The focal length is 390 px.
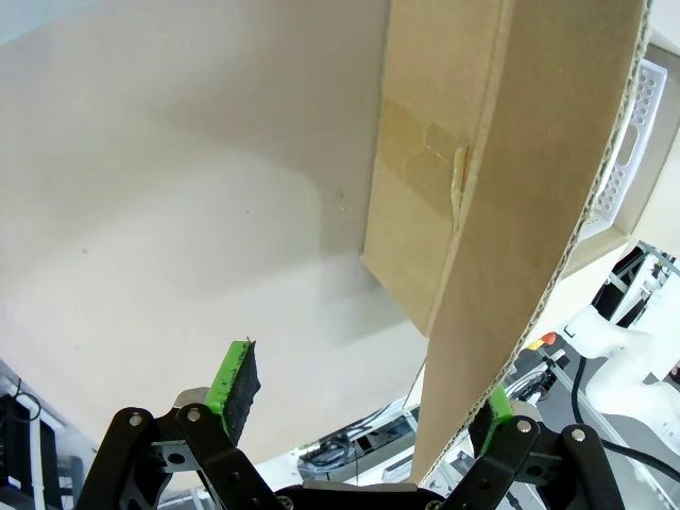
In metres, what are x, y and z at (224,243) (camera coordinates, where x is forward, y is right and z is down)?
(0.273, -0.084, -0.012)

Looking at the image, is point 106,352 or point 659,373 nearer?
point 106,352

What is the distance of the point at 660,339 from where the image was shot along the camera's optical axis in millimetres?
1509

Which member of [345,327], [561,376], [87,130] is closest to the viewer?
[87,130]

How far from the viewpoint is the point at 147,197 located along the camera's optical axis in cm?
22.3

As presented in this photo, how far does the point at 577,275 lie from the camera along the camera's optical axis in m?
0.36

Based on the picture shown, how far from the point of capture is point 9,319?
21.3cm

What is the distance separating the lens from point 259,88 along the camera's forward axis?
8.44 inches

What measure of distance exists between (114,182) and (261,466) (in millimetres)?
583

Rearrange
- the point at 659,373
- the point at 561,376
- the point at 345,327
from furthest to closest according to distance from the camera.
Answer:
the point at 659,373, the point at 561,376, the point at 345,327

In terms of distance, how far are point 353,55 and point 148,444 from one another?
237mm

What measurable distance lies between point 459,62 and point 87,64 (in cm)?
19.8

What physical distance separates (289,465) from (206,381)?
366mm

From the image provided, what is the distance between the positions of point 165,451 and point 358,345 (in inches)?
14.02

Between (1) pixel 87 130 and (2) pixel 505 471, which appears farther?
(1) pixel 87 130

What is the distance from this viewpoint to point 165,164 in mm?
216

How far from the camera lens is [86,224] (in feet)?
0.69

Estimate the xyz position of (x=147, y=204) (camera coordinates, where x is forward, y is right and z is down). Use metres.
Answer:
(0.226, -0.125, -0.036)

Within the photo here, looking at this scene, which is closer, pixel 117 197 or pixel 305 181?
pixel 117 197

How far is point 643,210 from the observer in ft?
1.19

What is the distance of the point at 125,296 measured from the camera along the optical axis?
258 millimetres

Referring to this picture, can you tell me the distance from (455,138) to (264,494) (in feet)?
0.61

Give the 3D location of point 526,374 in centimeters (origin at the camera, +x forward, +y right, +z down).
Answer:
(115.1, 62.4, 38.2)
